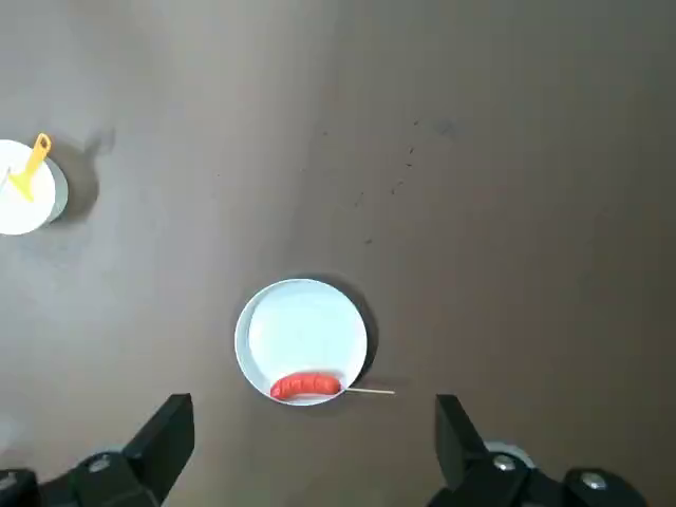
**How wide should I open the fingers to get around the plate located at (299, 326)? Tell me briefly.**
18.4cm wide.

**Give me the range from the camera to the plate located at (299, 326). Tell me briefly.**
Roughly 57.9cm from the viewpoint.

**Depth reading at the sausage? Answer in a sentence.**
I'd estimate 56.7cm.

